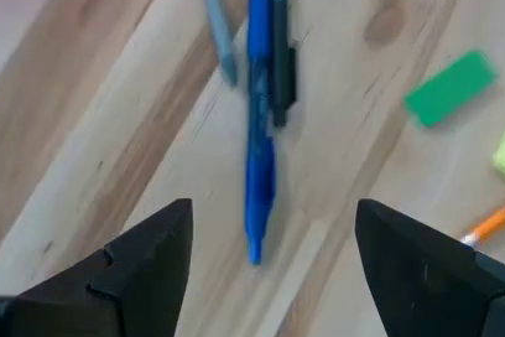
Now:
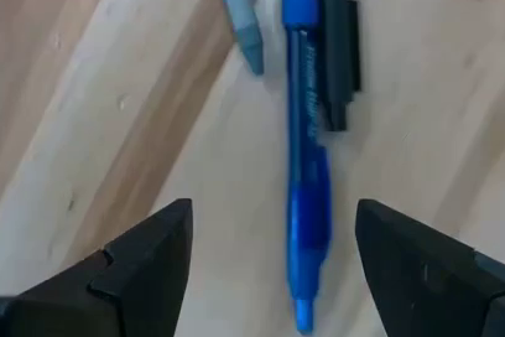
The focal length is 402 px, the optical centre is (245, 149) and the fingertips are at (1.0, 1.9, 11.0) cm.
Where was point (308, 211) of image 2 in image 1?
[259, 177]
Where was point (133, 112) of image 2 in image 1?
[146, 108]
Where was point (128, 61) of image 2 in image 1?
[146, 74]
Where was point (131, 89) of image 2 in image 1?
[146, 94]
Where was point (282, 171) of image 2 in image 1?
[243, 152]
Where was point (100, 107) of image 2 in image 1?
[124, 105]
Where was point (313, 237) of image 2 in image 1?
[262, 193]
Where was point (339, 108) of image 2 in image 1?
[282, 112]
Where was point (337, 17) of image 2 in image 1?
[281, 53]
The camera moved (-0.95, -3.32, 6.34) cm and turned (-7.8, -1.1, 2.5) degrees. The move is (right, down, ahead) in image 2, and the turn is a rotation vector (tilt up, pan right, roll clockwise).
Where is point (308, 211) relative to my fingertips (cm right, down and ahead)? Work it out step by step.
Match in image 1: (259, 177)
Lens distortion: small
Without the rotation = (259, 177) rotated by (7.8, 1.1, -2.5) degrees = (267, 121)
Parallax in y = 121 − 211 = -90 px
Pixels from centre = 121 − 149 = -28 px
Depth = (focal length × move down − pixels from centre × move ahead) / parallax = (402 × (-3.32) − (-28) × 6.34) / (-90) = (-1334.64 − (-177.52)) / (-90) = -1157.12 / (-90) = 12.9 cm
Right of the camera = (x − centre x) × depth / focal length = (308 − 245) × 12.9 / 402 = 2.0 cm
Down from the camera = (y − centre y) × depth / focal length = (211 − 149) × 12.9 / 402 = 2.0 cm
From the fingertips = (right, down, depth) − fingertips = (2.0, 2.0, 12.9) − (1.0, 1.9, 11.0) = (1.0, 0.1, 1.9) cm
If I closed now, would that point be between the fingertips? no
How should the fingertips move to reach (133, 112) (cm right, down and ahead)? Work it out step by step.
Match in image 1: (146, 108)
Lens distortion: small
Without the rotation = (146, 108) rotated by (7.8, 1.1, -2.5) degrees = (149, 56)
Parallax in y = 56 − 112 = -56 px
Pixels from centre = 56 − 149 = -93 px
Depth = (focal length × move down − pixels from centre × move ahead) / parallax = (402 × (-3.32) − (-93) × 6.34) / (-56) = (-1334.64 − (-589.62)) / (-56) = -745.02 / (-56) = 13.3 cm
Right of the camera = (x − centre x) × depth / focal length = (133 − 245) × 13.3 / 402 = -3.7 cm
Down from the camera = (y − centre y) × depth / focal length = (112 − 149) × 13.3 / 402 = -1.2 cm
From the fingertips = (right, down, depth) − fingertips = (-3.7, -1.2, 13.3) − (1.0, 1.9, 11.0) = (-4.7, -3.1, 2.3) cm
If I closed now, would that point be between the fingertips? no
